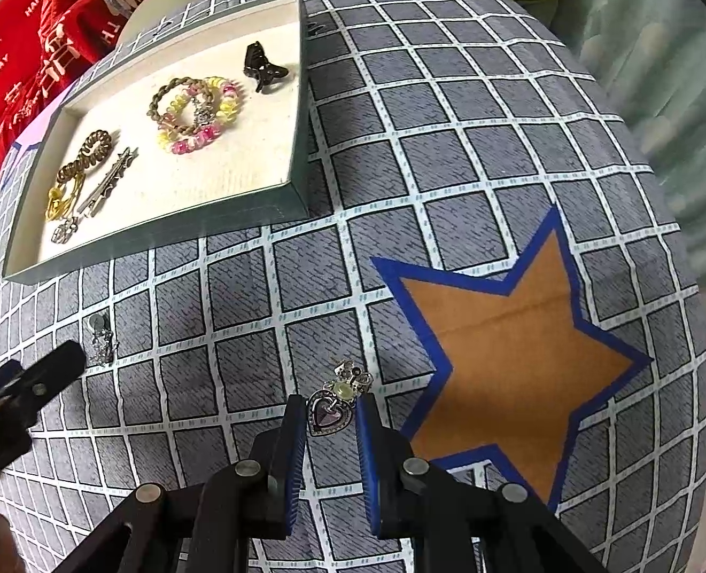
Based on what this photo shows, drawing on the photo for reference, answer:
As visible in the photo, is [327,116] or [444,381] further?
[327,116]

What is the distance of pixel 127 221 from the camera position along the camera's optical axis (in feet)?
0.599

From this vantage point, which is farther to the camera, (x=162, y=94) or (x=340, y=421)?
(x=162, y=94)

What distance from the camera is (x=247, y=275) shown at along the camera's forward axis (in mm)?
161

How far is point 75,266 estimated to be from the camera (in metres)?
0.176

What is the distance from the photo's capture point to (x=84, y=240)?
189 mm

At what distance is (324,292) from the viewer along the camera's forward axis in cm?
15.4

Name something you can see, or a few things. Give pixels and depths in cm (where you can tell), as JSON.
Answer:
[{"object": "shallow cream tray", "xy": [303, 135]}, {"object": "silver dangling earring", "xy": [102, 340], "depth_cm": 16.8}, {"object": "purple heart pendant", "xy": [332, 410], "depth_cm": 11.9}]

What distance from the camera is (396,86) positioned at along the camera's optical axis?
0.181m

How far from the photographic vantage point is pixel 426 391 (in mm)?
138

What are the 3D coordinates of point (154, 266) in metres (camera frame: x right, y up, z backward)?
(-0.119, 0.015, -0.173)

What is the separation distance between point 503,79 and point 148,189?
0.251 metres

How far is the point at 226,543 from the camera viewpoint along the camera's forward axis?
4.4 centimetres

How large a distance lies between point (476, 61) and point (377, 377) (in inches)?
8.68

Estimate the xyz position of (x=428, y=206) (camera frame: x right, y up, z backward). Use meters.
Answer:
(0.038, 0.040, -0.159)

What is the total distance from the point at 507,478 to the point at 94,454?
10.02 inches

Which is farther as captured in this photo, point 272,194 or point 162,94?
point 162,94

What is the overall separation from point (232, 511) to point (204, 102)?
0.240 meters
